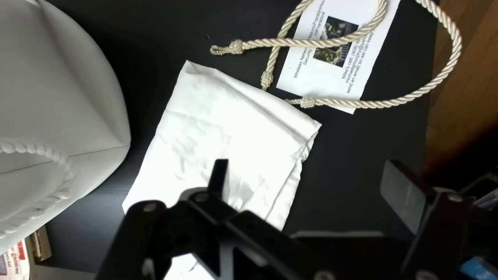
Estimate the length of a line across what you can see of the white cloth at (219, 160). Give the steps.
True size ≈ 25.2 cm
Endpoints: (156, 133), (294, 194)
Size in pixels = sqrt((294 - 156)^2 + (194 - 133)^2) = 151 px
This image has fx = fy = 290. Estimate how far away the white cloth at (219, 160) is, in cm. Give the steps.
Distance from the camera = focal length * true size / size in pixels = 290 * 25.2 / 151 = 48.4 cm
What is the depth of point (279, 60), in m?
0.46
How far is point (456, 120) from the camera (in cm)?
93.3
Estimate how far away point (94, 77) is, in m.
0.45
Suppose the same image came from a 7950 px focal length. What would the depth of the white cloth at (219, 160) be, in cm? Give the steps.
Distance from the camera = focal length * true size / size in pixels = 7950 * 25.2 / 151 = 1326.8 cm
